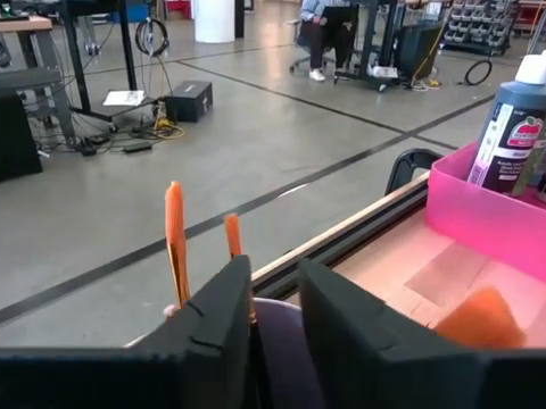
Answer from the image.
Compute the depth of the spot at pixel [519, 309] in camera coordinates. In metres, please. Just the number.

0.32

Determine whether the spot at pixel [156, 117] is positioned at a distance of less than 6 m from the camera. Write 1 for yes and 0 for no.

1

From where this photo was taken, how far away is the spot at pixel [393, 39]? In metres, please. Just the number.

3.98

Which is nearer to us in this shot, the spot at pixel [370, 181] or the spot at pixel [428, 119]?

spot at pixel [370, 181]

What distance separates the spot at pixel [170, 299] from the camera? In metres, please. Just the number.

1.40

The spot at pixel [11, 105] is how far from the camera? In metres, please. Just the number.

1.91

how far is the spot at pixel [370, 181] from the spot at pixel [428, 119] in real life
In metres, please. Just the number.

1.34

